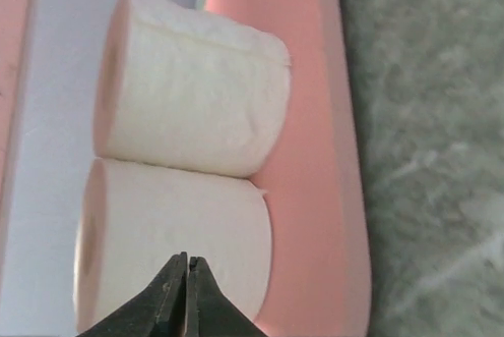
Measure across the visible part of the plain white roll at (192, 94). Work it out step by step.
Real size ~ 9.4 cm
Edge pixels: (180, 168), (206, 12)
Size in pixels = sqrt((206 - 180)**2 + (168 - 12)**2) = 158 px
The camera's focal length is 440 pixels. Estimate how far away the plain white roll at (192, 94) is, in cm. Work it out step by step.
Distance = focal length * real size / size in pixels = 440 * 9.4 / 158 = 26.2 cm
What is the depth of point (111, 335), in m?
0.079
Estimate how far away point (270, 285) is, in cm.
26.3
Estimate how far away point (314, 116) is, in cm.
24.6
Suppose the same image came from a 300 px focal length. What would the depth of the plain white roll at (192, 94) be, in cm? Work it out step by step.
Distance = focal length * real size / size in pixels = 300 * 9.4 / 158 = 17.8 cm
